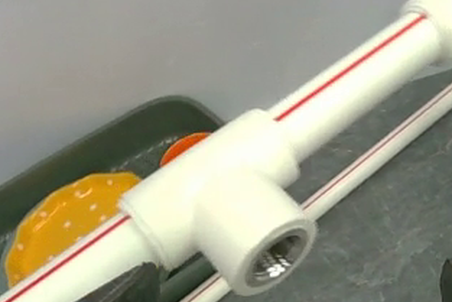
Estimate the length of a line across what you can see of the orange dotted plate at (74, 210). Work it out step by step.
Physical size ≈ 16.9 cm
Edge pixels: (5, 259), (127, 172)
Apparent size = √((127 - 5)² + (259 - 172)²) = 150 px
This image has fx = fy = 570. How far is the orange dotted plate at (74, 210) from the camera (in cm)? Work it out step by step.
Distance from the camera = focal length × physical size / apparent size = 570 × 16.9 / 150 = 64.2 cm
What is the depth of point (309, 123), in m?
0.220
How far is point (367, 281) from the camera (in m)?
0.609
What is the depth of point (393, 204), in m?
0.660
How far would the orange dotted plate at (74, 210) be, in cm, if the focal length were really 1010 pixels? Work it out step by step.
Distance from the camera = focal length × physical size / apparent size = 1010 × 16.9 / 150 = 113.8 cm
